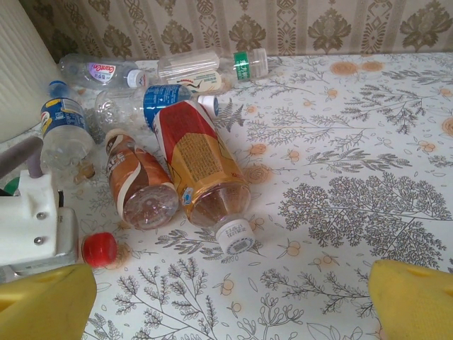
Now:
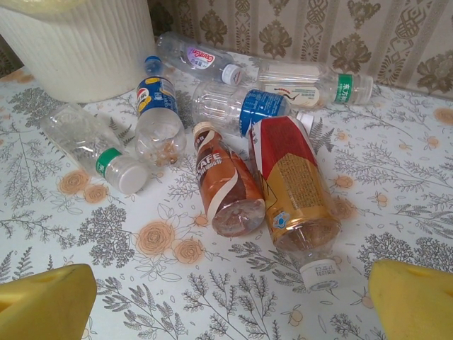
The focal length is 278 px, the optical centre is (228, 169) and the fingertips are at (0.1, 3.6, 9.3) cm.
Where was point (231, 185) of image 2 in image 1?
[134, 177]
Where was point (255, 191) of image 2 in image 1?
[161, 177]
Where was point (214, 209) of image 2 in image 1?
[121, 204]
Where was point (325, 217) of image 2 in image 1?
[225, 180]
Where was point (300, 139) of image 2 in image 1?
[197, 117]
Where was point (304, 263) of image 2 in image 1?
[217, 230]
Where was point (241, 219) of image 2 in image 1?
[158, 209]
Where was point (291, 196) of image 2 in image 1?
[192, 170]
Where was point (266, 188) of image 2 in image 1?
[172, 172]
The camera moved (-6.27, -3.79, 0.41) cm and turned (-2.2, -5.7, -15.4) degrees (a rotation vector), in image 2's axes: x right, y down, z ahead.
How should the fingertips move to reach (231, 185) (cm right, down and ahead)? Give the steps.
In image 1: (134, 177)
Lens distortion: small
Corrected for the turn = (134, 177) rotated by (2.2, 5.7, 15.4) degrees = (166, 145)
Shift in x = 166 − 231 = -65 px
Pixels from centre = 166 − 228 = -62 px
Depth = (focal length × move right − pixels from centre × move ahead) ÷ shift = (278 × (-6.27) − (-62) × 0.41) ÷ (-65) = (-1743.06 − (-25.42)) ÷ (-65) = -1717.64 ÷ (-65) = 26.4 cm
Right of the camera = (x − centre x) × depth ÷ focal length = (231 − 228) × 26.4 ÷ 278 = 0.3 cm
Down from the camera = (y − centre y) × depth ÷ focal length = (185 − 169) × 26.4 ÷ 278 = 1.5 cm
From the fingertips = (right, down, depth) − fingertips = (0.3, 1.5, 26.4) − (0.1, 3.6, 9.3) = (0.2, -2.1, 17.1) cm
Between the fingers? no
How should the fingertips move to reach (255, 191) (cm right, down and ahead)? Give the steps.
In image 1: (161, 177)
Lens distortion: small
Corrected for the turn = (161, 177) rotated by (2.2, 5.7, 15.4) degrees = (191, 152)
Shift in x = 191 − 255 = -64 px
Pixels from centre = 191 − 228 = -37 px
Depth = (focal length × move right − pixels from centre × move ahead) ÷ shift = (278 × (-6.27) − (-37) × 0.41) ÷ (-64) = (-1743.06 − (-15.17)) ÷ (-64) = -1727.89 ÷ (-64) = 27.0 cm
Right of the camera = (x − centre x) × depth ÷ focal length = (255 − 228) × 27.0 ÷ 278 = 2.6 cm
Down from the camera = (y − centre y) × depth ÷ focal length = (191 − 169) × 27.0 ÷ 278 = 2.1 cm
From the fingertips = (right, down, depth) − fingertips = (2.6, 2.1, 27.0) − (0.1, 3.6, 9.3) = (2.5, -1.5, 17.7) cm
Between the fingers? no
